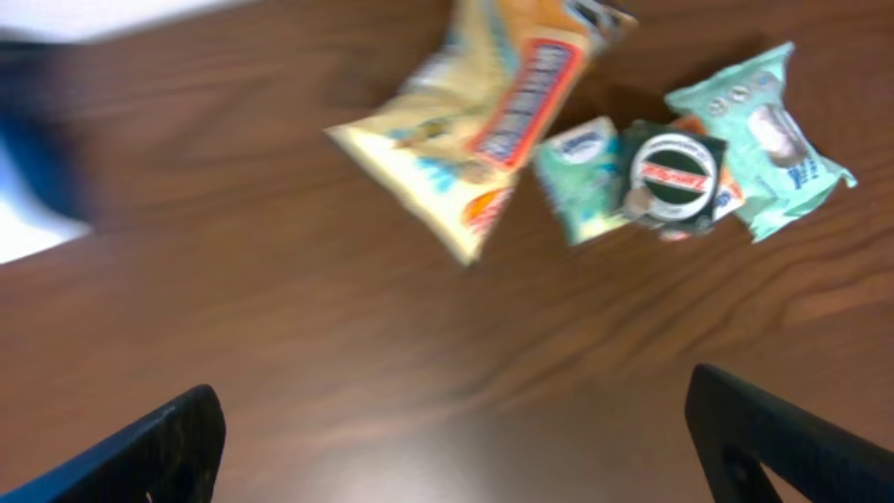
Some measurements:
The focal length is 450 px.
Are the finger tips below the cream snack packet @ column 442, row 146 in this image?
Yes.

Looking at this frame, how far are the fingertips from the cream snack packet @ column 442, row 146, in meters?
0.214 m from the fingertips.

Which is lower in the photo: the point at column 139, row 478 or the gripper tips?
The point at column 139, row 478 is lower in the photo.

